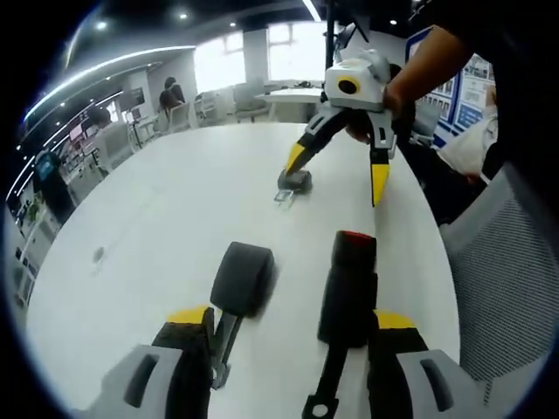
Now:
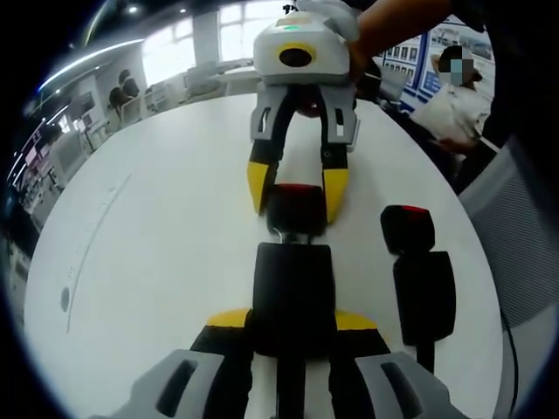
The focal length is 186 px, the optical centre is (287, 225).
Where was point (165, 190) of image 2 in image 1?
[193, 196]
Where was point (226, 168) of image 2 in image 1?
[239, 187]
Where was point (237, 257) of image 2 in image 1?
[225, 247]
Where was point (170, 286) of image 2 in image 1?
[180, 256]
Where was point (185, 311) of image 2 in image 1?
[184, 271]
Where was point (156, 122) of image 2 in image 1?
[198, 137]
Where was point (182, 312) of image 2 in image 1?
[182, 272]
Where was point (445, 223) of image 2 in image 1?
[412, 252]
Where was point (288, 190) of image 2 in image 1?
moved
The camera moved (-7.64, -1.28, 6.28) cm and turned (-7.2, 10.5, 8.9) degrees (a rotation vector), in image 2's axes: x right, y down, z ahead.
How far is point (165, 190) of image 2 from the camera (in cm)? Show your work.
Same point in image 1: (193, 196)
Lens distortion: too large to triangulate
Estimated depth ≈ 21.0 cm
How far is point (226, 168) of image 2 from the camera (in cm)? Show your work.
Same point in image 1: (239, 187)
Lens distortion: small
With the camera's turn undone = (239, 187) rotated by (7.2, -10.5, -8.9) degrees = (190, 170)
Parallax in x = 190 − 226 = -36 px
Pixels from centre = 190 − 287 = -97 px
Depth = (focal length × move right − pixels from centre × move ahead) ÷ parallax = (186 × (-7.64) − (-97) × 6.28) ÷ (-36) = (-1421.04 − (-609.16)) ÷ (-36) = -811.88 ÷ (-36) = 22.6 cm
